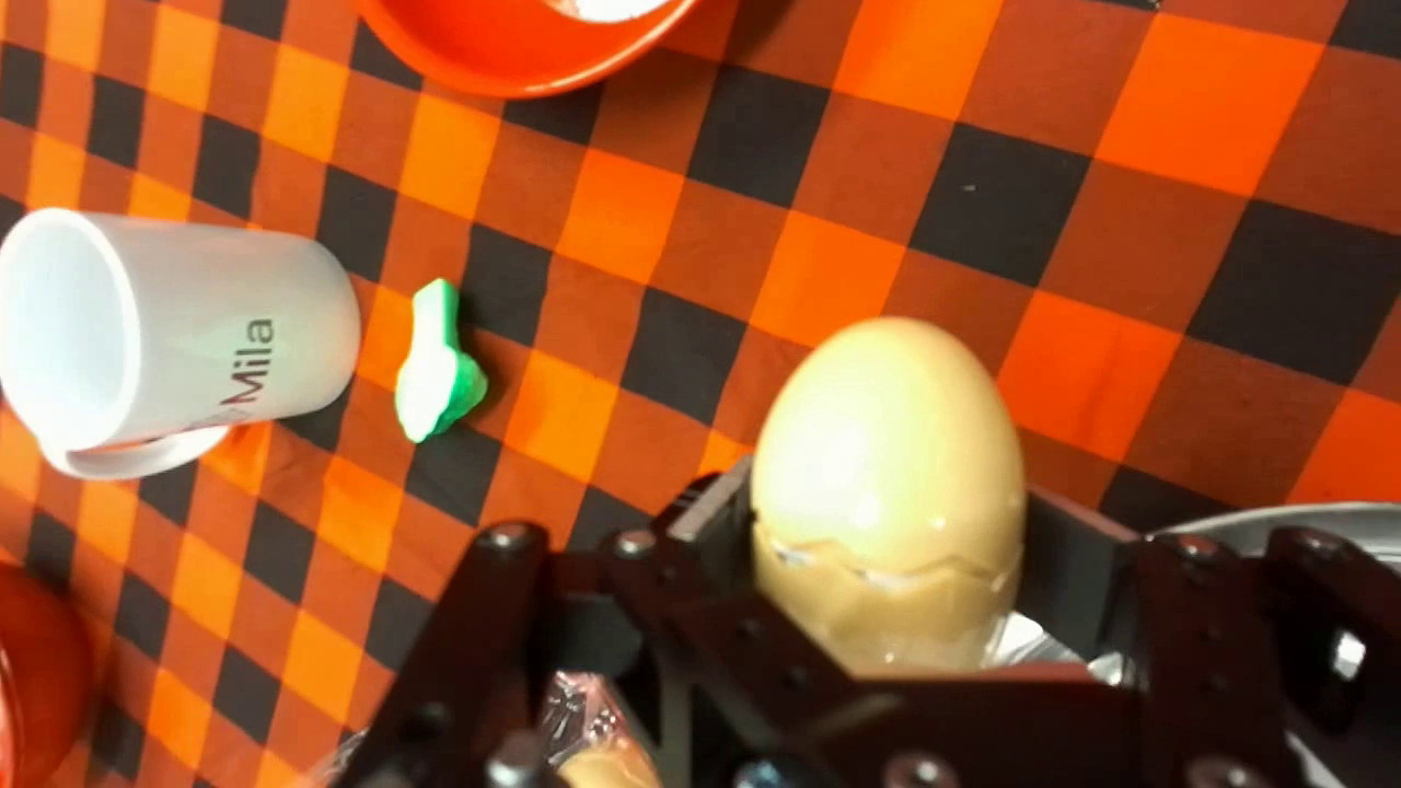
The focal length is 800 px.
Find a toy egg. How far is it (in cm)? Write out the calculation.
Position in the image: (886, 460)
Edges: (750, 497), (1024, 491)
Apparent size = sqrt((1024 - 750)**2 + (497 - 491)**2) = 274 px
Physical size ~ 4.8 cm
Distance = focal length * physical size / apparent size = 800 * 4.8 / 274 = 14.0 cm
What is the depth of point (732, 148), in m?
0.28
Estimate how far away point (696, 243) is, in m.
0.29
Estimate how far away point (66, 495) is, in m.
0.45
